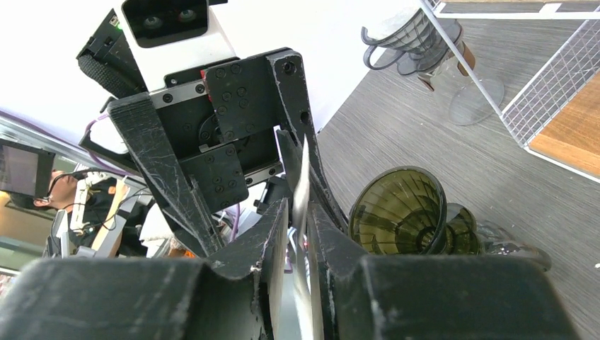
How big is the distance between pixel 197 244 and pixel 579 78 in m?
0.450

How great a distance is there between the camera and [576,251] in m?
0.306

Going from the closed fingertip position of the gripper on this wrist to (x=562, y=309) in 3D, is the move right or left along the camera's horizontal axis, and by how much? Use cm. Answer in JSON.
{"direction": "right", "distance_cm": 2.9}

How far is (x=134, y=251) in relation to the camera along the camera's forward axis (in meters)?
1.501

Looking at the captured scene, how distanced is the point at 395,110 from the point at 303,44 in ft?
0.943

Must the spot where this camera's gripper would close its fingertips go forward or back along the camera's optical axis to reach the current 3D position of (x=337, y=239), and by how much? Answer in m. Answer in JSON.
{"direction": "back", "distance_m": 0.057}

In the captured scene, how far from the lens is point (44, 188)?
2.245 ft

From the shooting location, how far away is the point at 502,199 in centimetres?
38.2

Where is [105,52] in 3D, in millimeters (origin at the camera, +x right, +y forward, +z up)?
(-139, 214, 84)

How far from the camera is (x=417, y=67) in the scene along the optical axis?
405mm

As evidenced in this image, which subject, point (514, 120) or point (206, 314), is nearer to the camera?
point (206, 314)

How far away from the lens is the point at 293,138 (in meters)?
0.191

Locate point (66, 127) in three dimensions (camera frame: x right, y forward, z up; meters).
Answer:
(-0.524, 0.676, 0.098)

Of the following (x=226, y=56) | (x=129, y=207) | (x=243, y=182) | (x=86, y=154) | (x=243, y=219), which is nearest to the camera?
(x=226, y=56)

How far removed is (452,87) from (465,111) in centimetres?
6.6

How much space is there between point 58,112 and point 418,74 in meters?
0.729

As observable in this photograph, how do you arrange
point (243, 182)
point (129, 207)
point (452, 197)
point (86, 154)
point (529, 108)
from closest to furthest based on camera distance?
point (243, 182)
point (529, 108)
point (452, 197)
point (86, 154)
point (129, 207)

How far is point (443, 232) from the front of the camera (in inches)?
9.80

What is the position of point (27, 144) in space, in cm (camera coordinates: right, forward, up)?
(-56.9, 62.9, 5.6)

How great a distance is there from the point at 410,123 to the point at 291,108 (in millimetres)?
437

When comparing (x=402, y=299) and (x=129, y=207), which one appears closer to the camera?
(x=402, y=299)

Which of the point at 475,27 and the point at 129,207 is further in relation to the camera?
the point at 129,207

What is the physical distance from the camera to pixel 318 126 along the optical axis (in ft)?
2.762

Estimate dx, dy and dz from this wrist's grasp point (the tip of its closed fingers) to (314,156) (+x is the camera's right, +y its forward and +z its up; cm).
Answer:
(1.1, 4.1, 2.6)

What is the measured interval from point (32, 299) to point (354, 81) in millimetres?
814

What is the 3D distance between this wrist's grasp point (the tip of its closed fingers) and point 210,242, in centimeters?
5.4

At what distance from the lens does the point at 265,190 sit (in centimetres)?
53.8
